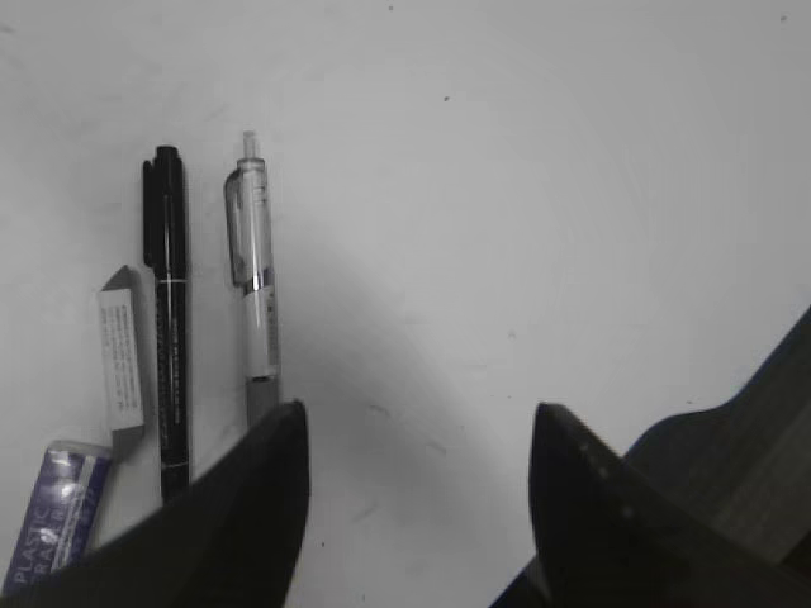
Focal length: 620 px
Lateral shift needed to align the end effector with the black pen?
8.5 centimeters to the left, more or less.

Looking at the image, does the grey-white eraser near 122,361 sit to the right of the end effector? Return a boolean.
false

What vertical offset, in the gripper frame, lies between the blue-sleeved eraser near 57,513 and the gripper's approach axis?
Estimate: 6.8 centimeters down.

How far should you strafe to line up with the blue-sleeved eraser near 57,513?
Roughly 11.3 centimeters to the left for the blue-sleeved eraser near 57,513.

How far in front of the end effector tip, along its axis, is the grey-white eraser near 122,361?
That'd be 8.3 centimeters.

Along the line the hand is pointing, how far ahead of the fingertips does the black pen lie?
Approx. 9.7 centimeters.

